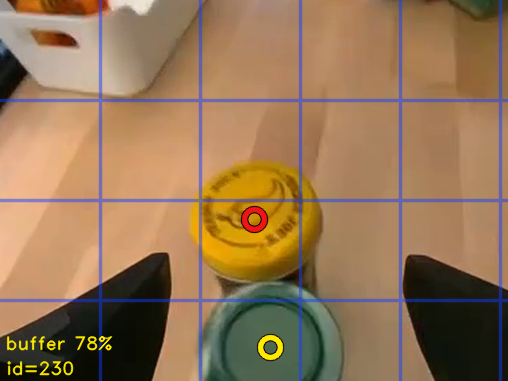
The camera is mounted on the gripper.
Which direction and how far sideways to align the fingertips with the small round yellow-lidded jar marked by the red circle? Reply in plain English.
To be in line with the small round yellow-lidded jar marked by the red circle, the fingertips should slide 0.4 centimetres left.
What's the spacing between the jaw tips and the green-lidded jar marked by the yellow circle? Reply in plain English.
The Euclidean distance from the gripper fingertips to the green-lidded jar marked by the yellow circle is 3.5 centimetres.
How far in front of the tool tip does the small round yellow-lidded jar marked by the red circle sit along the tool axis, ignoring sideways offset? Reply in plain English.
Projected onto the approach axis, the distance from the fingertips to the small round yellow-lidded jar marked by the red circle comes to 4.9 centimetres.
